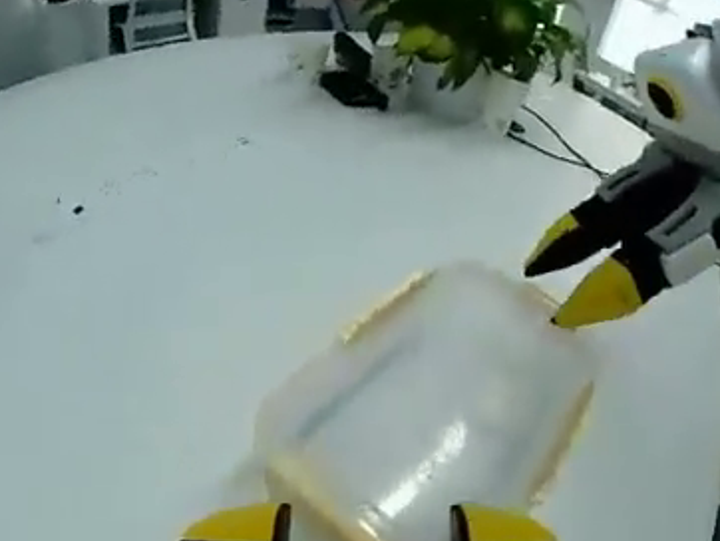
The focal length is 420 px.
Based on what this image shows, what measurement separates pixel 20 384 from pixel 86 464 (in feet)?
0.251

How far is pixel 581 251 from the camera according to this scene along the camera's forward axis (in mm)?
252

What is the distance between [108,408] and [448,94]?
0.634m

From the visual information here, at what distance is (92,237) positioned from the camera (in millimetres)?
300

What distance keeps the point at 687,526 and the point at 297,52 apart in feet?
2.606

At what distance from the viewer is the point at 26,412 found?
181 mm

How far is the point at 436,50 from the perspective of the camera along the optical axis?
0.540 metres

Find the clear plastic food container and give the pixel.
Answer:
[428, 416]

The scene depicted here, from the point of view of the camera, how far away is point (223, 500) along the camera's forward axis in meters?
0.180

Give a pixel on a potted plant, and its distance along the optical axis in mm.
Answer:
(468, 8), 526 mm

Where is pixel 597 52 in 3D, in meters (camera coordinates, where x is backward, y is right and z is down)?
(-4.395, 3.099, -2.993)

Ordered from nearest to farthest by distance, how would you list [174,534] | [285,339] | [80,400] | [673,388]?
[174,534], [80,400], [285,339], [673,388]

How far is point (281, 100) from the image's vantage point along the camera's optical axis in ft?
1.941

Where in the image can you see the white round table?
[40, 337]

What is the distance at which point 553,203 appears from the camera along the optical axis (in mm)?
522

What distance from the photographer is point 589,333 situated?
1.107 ft

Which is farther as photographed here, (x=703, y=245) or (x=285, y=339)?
(x=285, y=339)

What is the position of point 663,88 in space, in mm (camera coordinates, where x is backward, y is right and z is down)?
(-166, 160, -103)

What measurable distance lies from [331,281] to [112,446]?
19.3 centimetres
